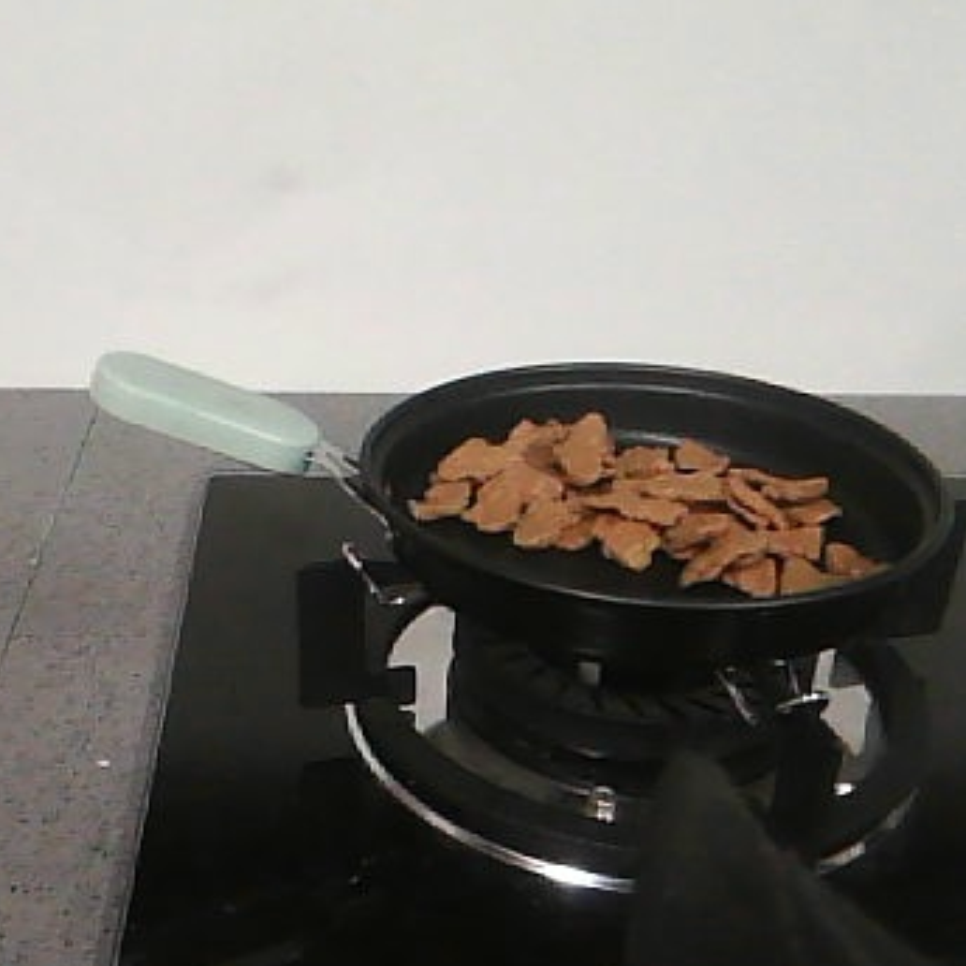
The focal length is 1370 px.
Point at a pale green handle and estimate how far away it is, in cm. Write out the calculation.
Position in the image: (141, 388)
Edges: (93, 373), (313, 449)
Apparent size = sqrt((313 - 93)^2 + (449 - 373)^2) = 233 px
Real size: about 6.3 cm
Depth = focal length * real size / apparent size = 1370 * 6.3 / 233 = 37.0 cm
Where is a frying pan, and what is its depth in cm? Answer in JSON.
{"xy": [571, 605], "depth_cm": 33.7}
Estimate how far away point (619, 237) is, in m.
0.644
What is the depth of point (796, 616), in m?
0.335
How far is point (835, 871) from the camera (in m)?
0.382
